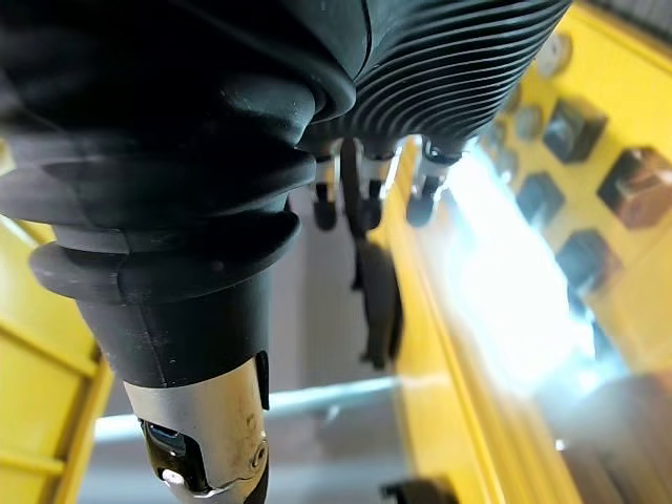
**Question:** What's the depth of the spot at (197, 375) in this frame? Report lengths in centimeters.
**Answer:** 7.3

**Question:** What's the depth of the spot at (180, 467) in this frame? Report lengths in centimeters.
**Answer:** 7.9

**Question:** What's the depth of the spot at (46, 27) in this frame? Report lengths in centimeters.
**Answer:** 4.0

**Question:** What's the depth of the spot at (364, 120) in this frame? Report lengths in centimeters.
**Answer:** 10.4

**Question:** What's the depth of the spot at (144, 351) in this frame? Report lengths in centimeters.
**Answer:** 6.7

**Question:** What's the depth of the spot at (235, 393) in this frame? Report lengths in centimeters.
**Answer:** 8.0

